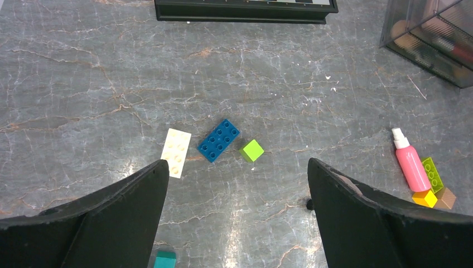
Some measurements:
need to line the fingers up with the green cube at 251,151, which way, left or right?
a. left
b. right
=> b. right
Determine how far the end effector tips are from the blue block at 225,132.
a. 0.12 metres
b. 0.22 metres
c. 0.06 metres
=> b. 0.22 metres
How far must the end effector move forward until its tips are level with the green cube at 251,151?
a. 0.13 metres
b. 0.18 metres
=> a. 0.13 metres
